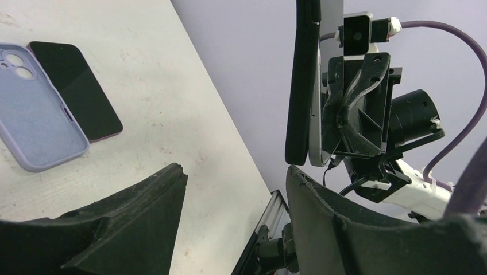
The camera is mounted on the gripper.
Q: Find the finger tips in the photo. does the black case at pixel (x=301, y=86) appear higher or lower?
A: higher
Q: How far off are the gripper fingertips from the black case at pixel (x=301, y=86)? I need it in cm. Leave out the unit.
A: 6.1
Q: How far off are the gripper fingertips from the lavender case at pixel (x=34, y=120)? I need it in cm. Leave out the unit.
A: 27.6
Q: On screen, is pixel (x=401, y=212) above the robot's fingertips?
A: no
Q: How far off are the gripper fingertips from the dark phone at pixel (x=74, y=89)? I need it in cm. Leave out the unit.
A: 31.2
